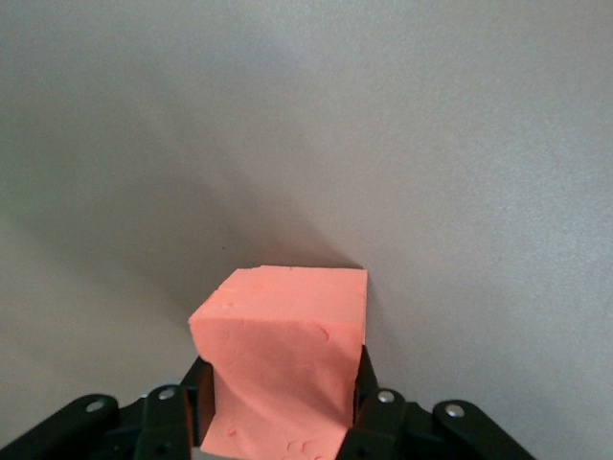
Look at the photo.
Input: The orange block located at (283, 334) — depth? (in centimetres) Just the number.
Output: 12.5
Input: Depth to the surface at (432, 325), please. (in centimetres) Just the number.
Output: 17.8
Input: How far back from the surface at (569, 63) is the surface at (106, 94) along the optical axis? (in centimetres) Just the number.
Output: 3.3
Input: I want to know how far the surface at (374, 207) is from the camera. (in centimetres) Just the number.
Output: 17.0
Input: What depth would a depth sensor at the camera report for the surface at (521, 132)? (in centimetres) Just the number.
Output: 15.3
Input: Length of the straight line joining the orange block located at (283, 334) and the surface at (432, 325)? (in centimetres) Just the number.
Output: 8.7
